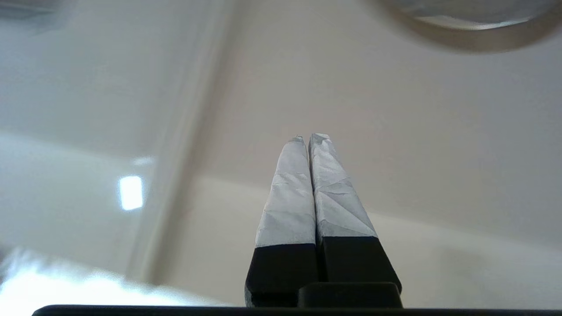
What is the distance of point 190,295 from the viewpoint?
303 millimetres
